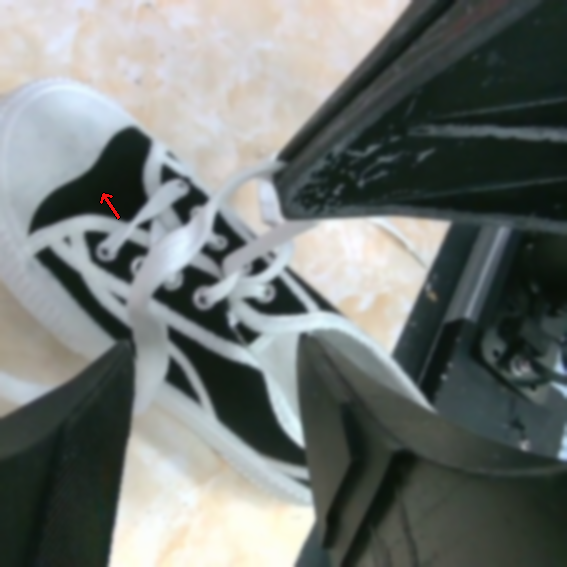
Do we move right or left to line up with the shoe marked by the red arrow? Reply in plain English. Aligning the TCP with the shoe marked by the red arrow requires a shift to the left.
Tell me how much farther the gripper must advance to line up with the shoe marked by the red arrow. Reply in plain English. The gripper's remaining advance to be level with the shoe marked by the red arrow is 0.086 m.
